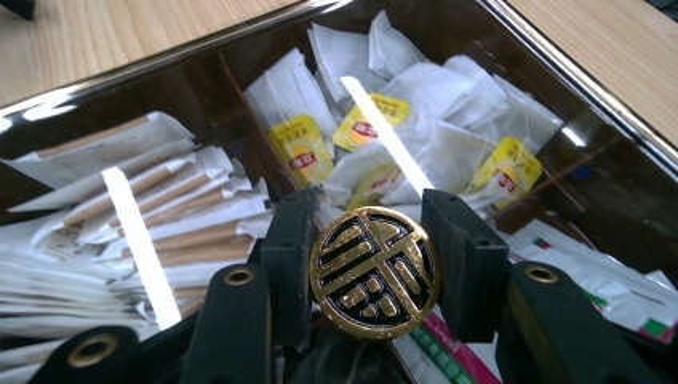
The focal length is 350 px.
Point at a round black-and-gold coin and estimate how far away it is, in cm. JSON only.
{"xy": [374, 263], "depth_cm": 8.3}
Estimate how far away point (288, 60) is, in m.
0.17
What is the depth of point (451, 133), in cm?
14.2
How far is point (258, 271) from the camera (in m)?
0.07
